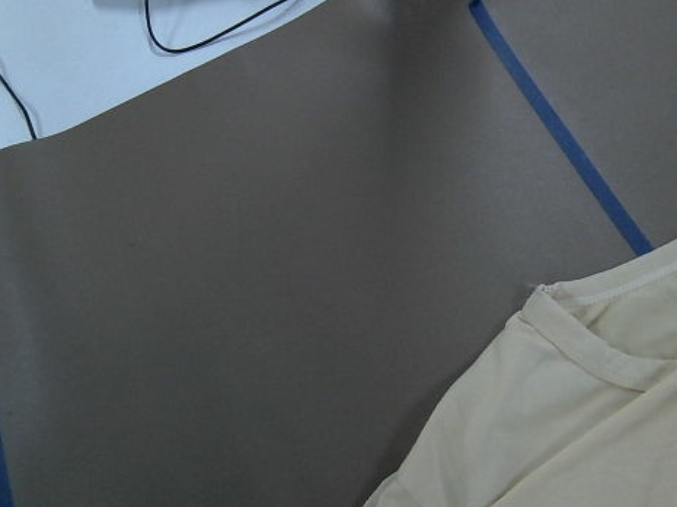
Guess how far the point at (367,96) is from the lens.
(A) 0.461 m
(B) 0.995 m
A
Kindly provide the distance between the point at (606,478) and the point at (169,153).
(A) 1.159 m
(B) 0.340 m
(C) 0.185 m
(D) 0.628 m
B
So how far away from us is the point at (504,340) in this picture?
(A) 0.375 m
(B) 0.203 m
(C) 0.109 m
A
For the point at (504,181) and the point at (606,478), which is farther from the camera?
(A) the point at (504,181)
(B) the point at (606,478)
A
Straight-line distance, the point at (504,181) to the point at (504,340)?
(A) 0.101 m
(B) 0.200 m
A
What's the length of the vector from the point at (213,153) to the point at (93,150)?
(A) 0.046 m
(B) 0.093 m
B
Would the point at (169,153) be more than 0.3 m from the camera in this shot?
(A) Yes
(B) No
A
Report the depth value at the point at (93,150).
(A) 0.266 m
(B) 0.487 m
B
